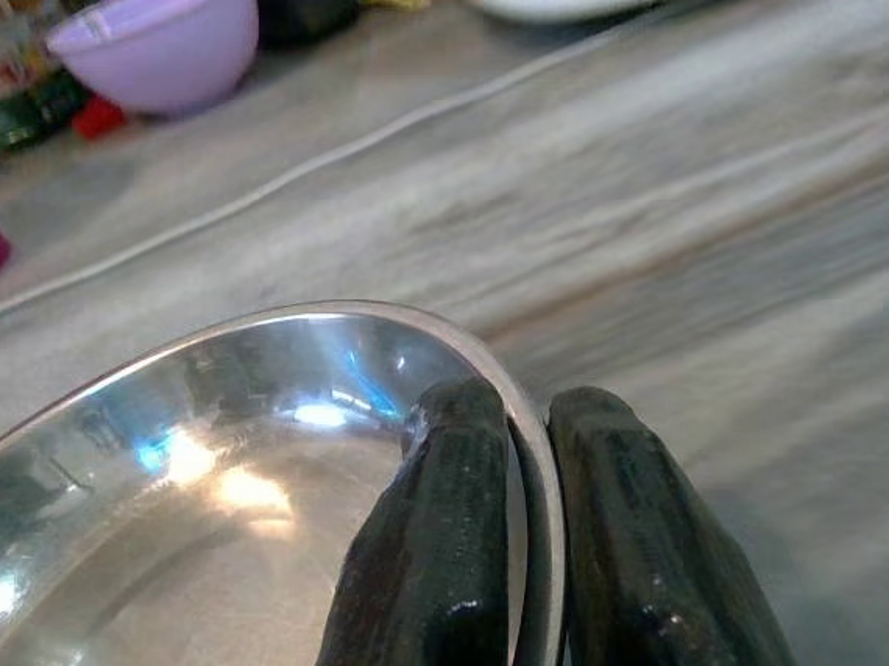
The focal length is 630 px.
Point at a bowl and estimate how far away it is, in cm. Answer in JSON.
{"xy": [152, 55], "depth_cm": 38.4}
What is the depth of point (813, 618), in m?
0.111
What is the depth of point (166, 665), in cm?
13.5
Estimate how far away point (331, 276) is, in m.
0.237
